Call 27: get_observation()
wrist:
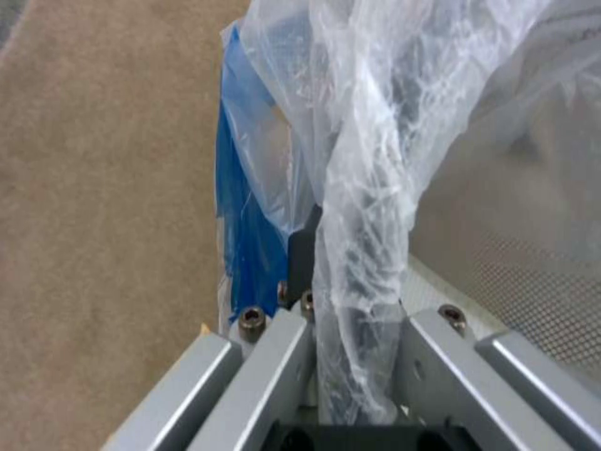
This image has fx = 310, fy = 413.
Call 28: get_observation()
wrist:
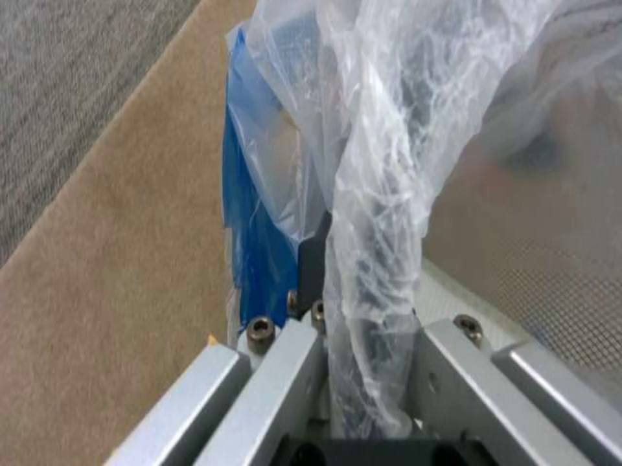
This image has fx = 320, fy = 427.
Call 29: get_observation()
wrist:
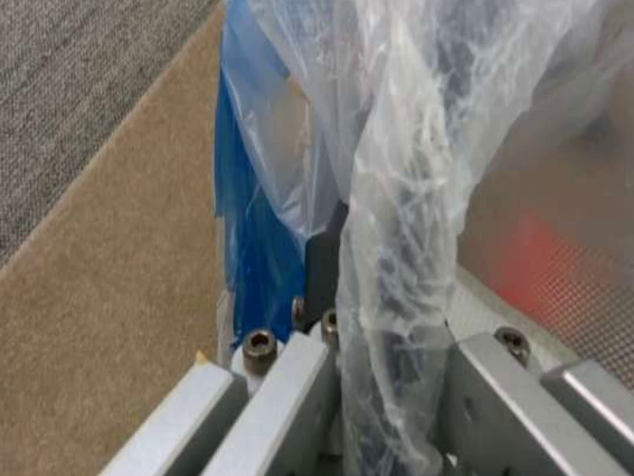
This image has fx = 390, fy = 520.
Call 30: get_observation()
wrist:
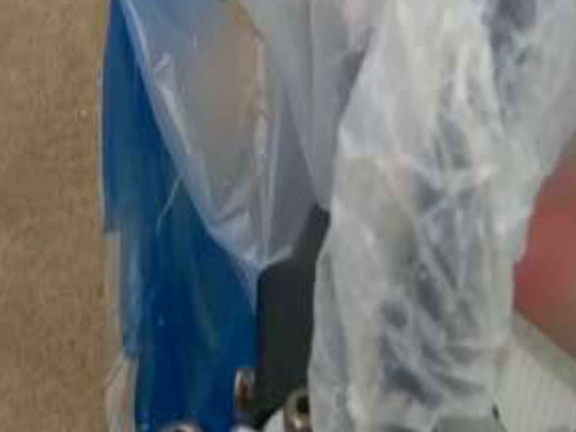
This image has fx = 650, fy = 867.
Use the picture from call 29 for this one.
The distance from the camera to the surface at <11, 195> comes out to 410 mm.
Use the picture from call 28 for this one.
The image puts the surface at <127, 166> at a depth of 429 mm.
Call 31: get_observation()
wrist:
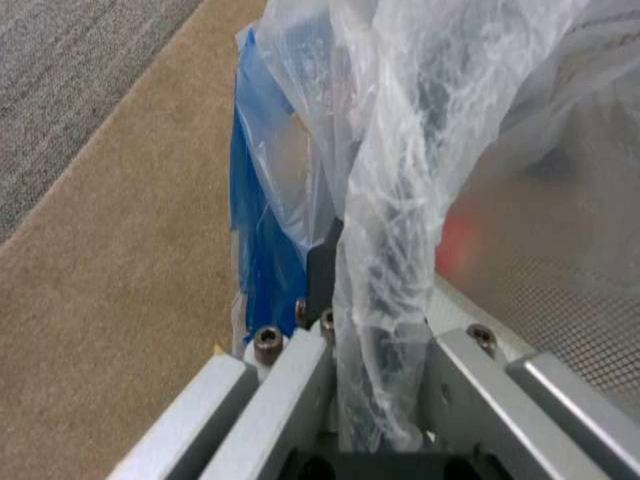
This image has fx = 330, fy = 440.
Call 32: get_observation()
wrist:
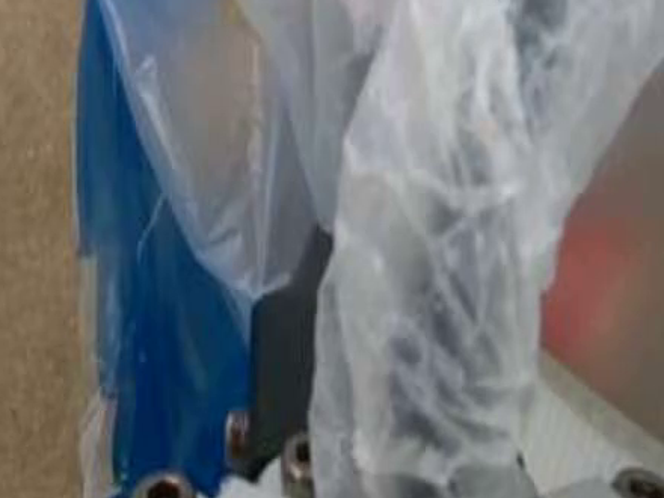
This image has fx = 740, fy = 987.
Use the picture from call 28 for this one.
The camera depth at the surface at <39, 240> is 395 mm.
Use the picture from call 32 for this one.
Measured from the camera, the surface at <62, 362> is 438 mm away.
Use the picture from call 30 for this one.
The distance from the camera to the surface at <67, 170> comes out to 469 mm.
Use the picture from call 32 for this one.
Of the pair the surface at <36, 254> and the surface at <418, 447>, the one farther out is the surface at <36, 254>.
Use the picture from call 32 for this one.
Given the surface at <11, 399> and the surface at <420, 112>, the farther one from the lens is the surface at <11, 399>.
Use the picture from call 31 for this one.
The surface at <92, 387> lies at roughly 376 mm from the camera.
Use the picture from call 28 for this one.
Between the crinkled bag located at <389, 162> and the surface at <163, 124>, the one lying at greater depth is the surface at <163, 124>.
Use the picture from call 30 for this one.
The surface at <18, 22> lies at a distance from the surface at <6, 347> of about 189 mm.
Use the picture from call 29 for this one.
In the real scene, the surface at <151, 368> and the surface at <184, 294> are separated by 66 mm, point to point.
